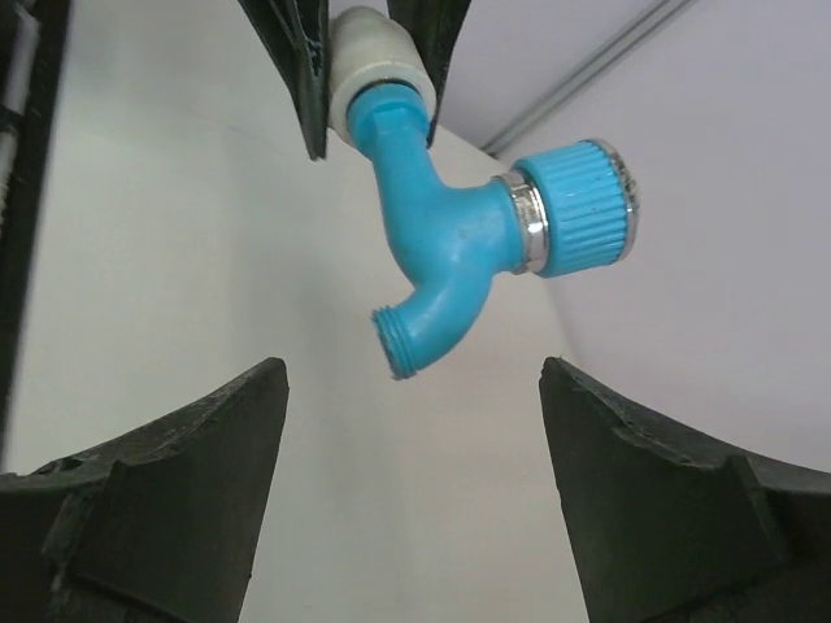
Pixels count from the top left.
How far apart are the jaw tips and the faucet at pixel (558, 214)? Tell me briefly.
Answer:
The faucet at pixel (558, 214) sits 6.0 centimetres from the gripper's fingertips.
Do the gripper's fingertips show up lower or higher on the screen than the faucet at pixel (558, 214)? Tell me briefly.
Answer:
The gripper's fingertips are lower in the frame.
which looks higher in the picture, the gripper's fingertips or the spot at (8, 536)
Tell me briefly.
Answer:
The gripper's fingertips are higher in the picture.
